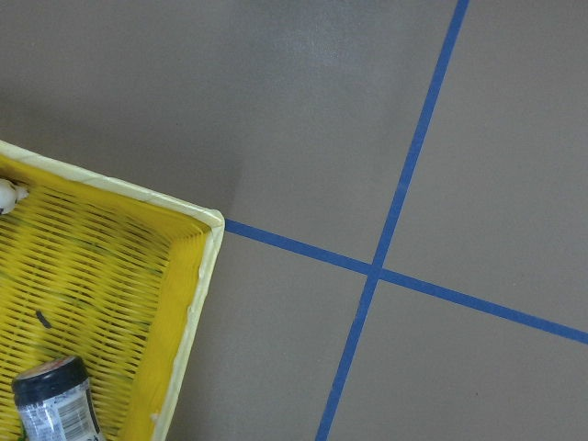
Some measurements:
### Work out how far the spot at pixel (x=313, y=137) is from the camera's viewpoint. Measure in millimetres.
365 mm.

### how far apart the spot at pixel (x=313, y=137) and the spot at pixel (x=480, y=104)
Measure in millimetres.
154 mm.

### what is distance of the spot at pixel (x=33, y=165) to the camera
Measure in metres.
0.274 m.

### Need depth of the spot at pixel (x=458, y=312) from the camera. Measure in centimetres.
38.1 cm.

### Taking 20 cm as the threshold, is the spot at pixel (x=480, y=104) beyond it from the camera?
Yes.

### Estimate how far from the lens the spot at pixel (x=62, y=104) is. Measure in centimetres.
34.4 cm.

